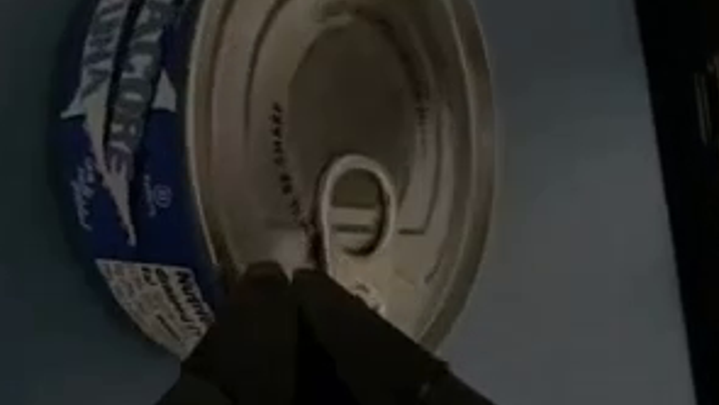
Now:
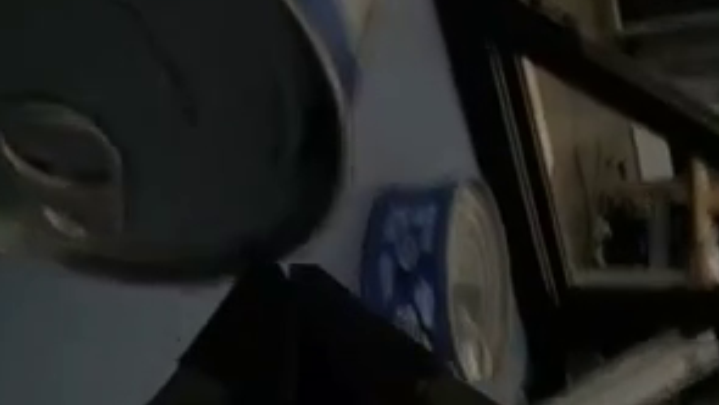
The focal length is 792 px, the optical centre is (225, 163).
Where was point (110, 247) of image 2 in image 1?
out of view
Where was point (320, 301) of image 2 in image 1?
on the gripper
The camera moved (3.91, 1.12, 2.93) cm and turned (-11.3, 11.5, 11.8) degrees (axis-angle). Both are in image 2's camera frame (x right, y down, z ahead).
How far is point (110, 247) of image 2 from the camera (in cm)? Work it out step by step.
Same point in image 1: out of view, so can't triangulate
Estimated depth ≈ 13.2 cm
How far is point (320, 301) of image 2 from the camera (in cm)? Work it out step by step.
Same point in image 1: it moves with the camera, so can't triangulate
Estimated depth ≈ 8.9 cm
